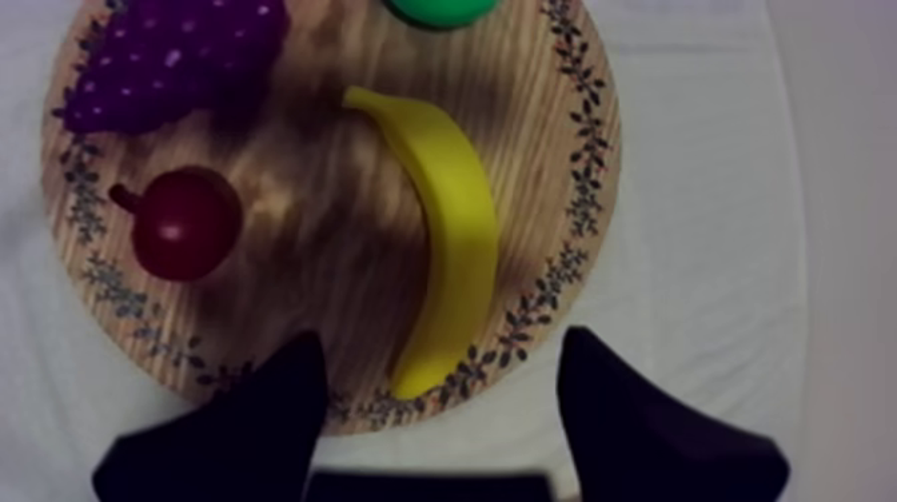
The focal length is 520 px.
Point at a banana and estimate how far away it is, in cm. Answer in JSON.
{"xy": [450, 234], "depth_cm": 22.4}
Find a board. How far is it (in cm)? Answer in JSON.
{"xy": [321, 174], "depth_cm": 23.7}
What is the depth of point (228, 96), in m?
0.202
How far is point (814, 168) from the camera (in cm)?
34.7
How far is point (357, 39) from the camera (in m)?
0.237
